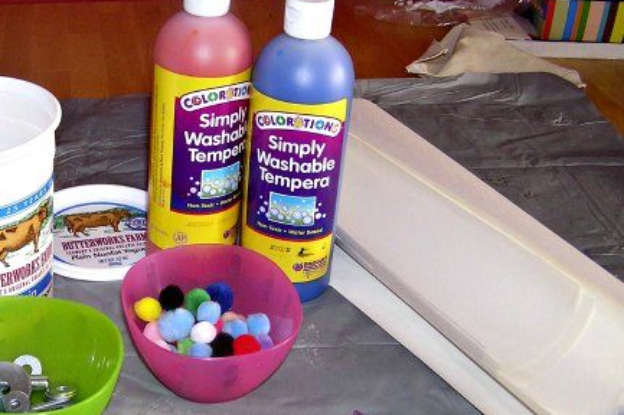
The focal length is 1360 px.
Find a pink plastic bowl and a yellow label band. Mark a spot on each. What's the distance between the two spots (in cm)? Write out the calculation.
Pink plastic bowl: at (247, 300), depth ≈ 87.3 cm
Yellow label band: at (293, 183), depth ≈ 84.6 cm
Difference across the image ≈ 7.9 cm
Depth difference = 87.3 − 84.6 = 2.7 cm
Straight-line distance = √(difference across the image² + depth difference²) = √(7.9² + 2.7²) = 8.3 cm
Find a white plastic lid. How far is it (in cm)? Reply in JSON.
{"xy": [98, 231], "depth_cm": 95.9}
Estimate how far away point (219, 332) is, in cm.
81.8
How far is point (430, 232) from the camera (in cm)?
86.4
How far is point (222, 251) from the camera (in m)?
0.87
